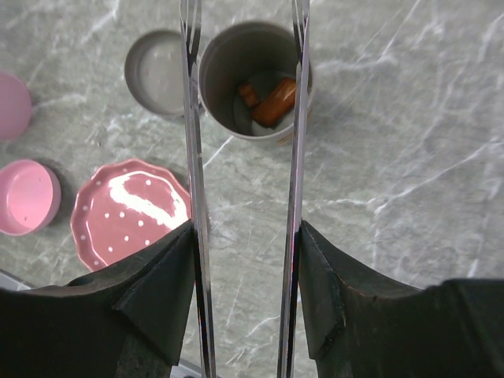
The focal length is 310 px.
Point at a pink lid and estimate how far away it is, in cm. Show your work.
Pixel: (14, 94)
Endpoints: (16, 77), (16, 138)
Size in pixels = 138 - 77 = 61 px
Actual size ≈ 9.0 cm
Distance from the camera = focal length × actual size / size in pixels = 310 × 9.0 / 61 = 45.7 cm
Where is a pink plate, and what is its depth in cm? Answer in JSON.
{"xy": [134, 201], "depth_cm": 44.9}
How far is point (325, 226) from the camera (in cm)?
42.4
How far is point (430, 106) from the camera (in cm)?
39.6
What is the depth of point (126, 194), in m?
0.450
